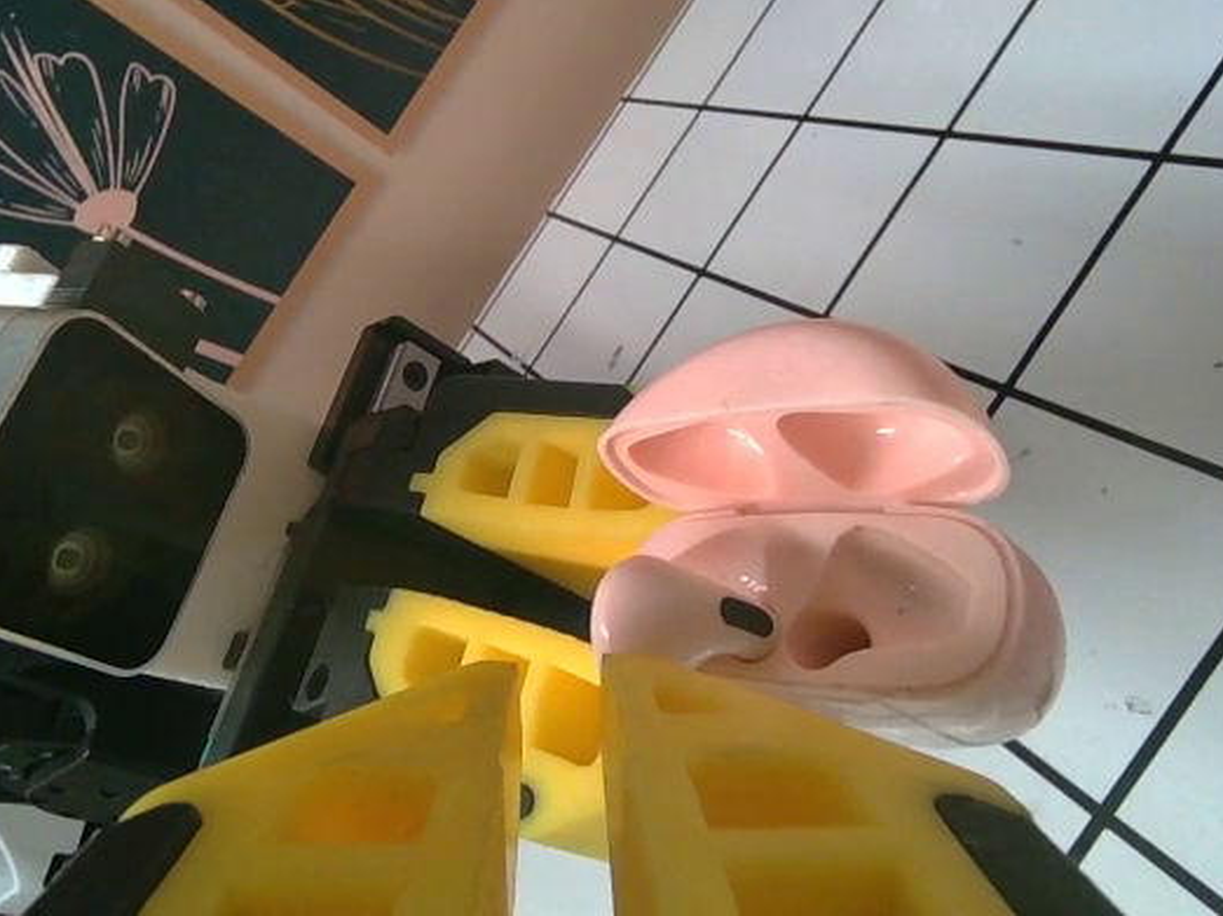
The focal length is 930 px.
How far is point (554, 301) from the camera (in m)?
0.62
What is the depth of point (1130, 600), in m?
0.27
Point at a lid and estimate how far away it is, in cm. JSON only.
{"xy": [823, 413], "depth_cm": 10.1}
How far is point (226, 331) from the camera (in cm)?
69.4
